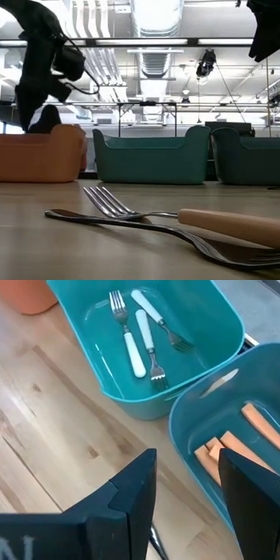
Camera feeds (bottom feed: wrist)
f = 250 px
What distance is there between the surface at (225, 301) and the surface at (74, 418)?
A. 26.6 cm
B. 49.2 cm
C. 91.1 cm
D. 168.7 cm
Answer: A
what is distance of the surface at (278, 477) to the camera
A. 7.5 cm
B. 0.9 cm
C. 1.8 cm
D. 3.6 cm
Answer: A
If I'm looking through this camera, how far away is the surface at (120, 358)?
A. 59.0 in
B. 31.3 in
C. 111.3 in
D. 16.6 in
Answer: D
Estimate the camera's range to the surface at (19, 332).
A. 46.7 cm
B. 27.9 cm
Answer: A
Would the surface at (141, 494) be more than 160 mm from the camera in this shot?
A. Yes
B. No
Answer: B
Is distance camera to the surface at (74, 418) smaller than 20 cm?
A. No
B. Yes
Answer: A
